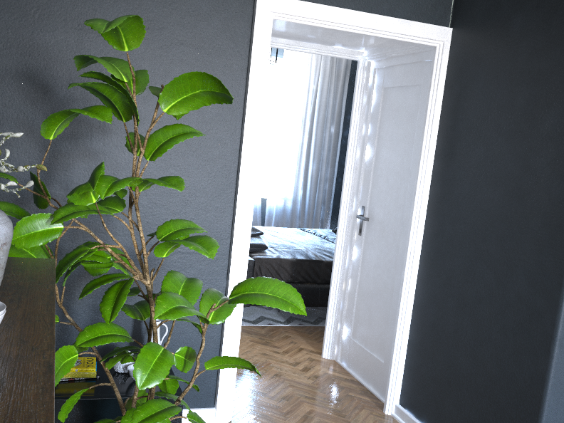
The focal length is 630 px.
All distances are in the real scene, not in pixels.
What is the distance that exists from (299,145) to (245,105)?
198 inches

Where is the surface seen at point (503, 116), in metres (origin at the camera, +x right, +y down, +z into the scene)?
(1.07, -0.46, 3.11)

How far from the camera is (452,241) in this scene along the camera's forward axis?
3.42 meters

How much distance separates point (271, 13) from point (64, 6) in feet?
3.28

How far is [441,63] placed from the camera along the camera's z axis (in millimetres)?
3572

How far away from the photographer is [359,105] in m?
4.48

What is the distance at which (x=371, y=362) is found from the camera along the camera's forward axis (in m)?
4.20

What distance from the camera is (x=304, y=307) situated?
2.08 m

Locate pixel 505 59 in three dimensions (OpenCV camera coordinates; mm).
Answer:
(1085, -736, 3123)

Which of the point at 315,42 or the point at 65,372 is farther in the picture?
the point at 315,42

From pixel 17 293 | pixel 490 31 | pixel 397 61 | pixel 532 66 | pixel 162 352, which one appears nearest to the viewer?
pixel 17 293

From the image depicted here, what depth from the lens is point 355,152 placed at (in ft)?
14.8

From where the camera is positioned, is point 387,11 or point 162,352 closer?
point 162,352

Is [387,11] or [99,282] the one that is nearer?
[99,282]

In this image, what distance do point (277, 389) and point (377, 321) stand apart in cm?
80

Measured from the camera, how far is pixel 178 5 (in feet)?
10.1

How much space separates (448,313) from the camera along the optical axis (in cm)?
340

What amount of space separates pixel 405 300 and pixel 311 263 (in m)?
1.89

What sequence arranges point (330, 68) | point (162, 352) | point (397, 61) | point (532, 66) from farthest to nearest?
point (330, 68) → point (397, 61) → point (532, 66) → point (162, 352)

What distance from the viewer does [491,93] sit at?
3204mm

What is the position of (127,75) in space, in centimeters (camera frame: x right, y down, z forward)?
(-53, -46, 215)

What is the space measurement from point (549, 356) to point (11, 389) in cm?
241

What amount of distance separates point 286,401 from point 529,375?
60.1 inches
